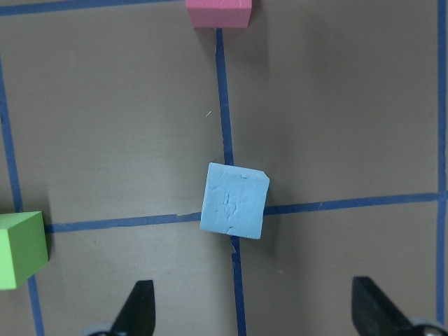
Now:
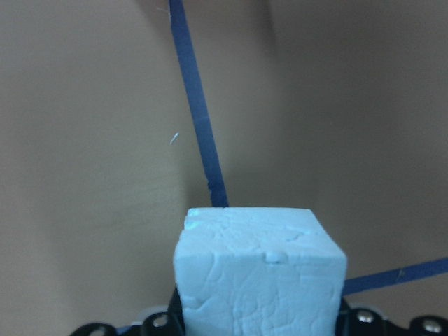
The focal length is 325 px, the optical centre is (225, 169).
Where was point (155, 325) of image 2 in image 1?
on the gripper
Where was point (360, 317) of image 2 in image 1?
on the gripper
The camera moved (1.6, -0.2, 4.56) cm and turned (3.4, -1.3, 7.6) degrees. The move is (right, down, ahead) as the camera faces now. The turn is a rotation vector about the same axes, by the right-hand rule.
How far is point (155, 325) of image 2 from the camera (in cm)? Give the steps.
Same point in image 1: it moves with the camera, so can't triangulate
Depth by eye ~ 10.5 cm
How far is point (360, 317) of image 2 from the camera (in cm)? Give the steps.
Same point in image 1: it moves with the camera, so can't triangulate
Depth by eye ~ 10.6 cm
